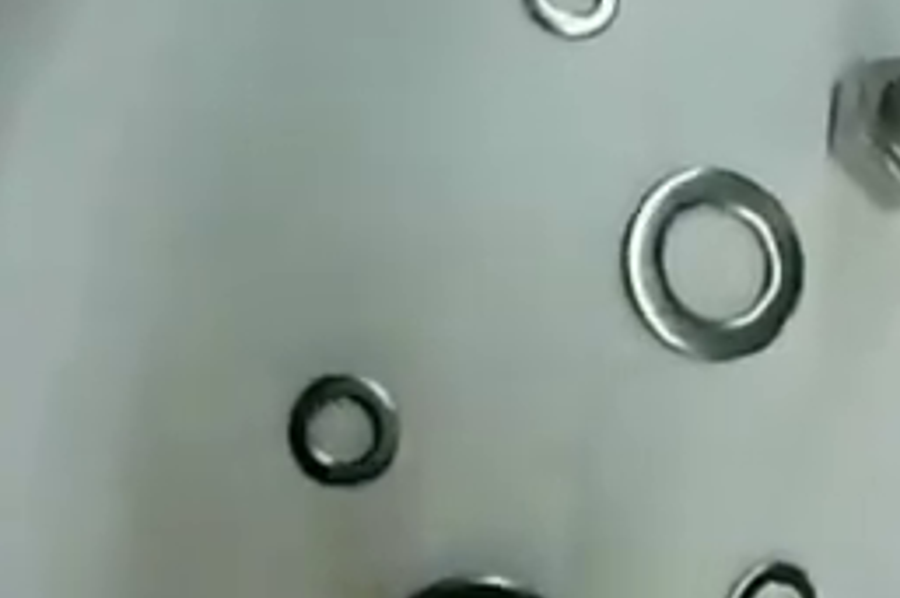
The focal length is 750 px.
the small washer seen at (334, 393) width, estimated:
0.019 meters.
